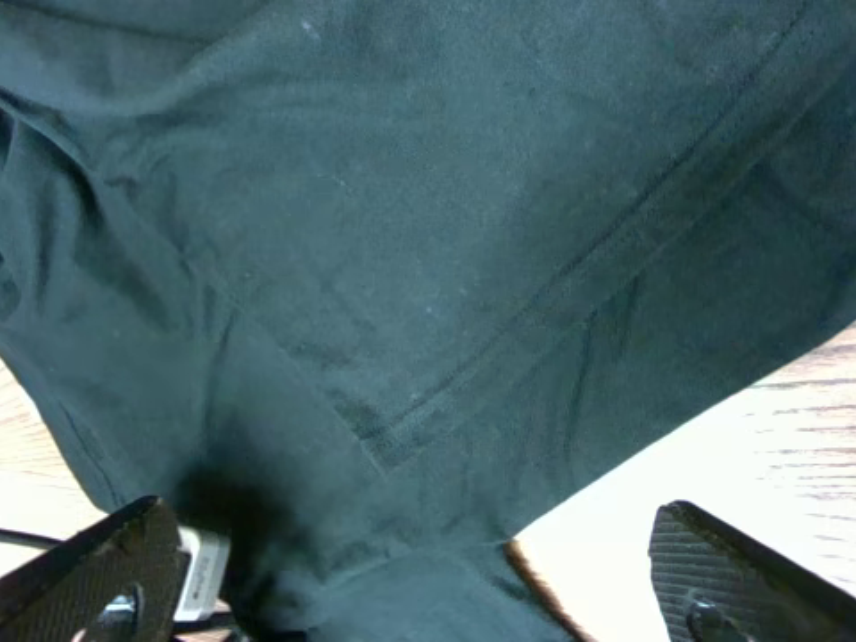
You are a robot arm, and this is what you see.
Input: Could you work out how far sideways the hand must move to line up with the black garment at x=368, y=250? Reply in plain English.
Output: Measured sideways from the fingers, the position of the black garment is 2.1 cm to the left.
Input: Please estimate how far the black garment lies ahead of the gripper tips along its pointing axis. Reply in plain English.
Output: The forward distance from the fingertips along the gripper's pointing direction to the black garment is 17.8 cm.
